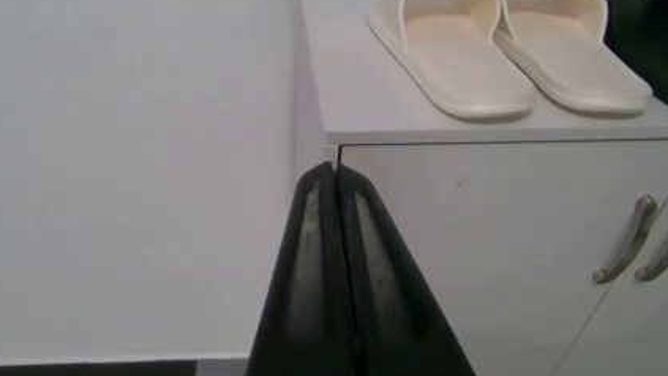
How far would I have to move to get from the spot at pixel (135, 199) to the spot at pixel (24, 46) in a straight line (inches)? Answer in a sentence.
The direct distance between the spot at pixel (135, 199) and the spot at pixel (24, 46) works out to 8.0 in.

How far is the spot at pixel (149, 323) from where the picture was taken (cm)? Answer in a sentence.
Looking through the camera, the spot at pixel (149, 323) is about 73.6 cm away.

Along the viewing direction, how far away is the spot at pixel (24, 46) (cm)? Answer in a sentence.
The range from the camera to the spot at pixel (24, 46) is 46.8 cm.

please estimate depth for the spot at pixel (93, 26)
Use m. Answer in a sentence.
The spot at pixel (93, 26) appears at a camera distance of 0.468 m.

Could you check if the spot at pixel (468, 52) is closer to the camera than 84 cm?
Yep.

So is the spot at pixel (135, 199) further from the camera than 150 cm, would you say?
Nope.

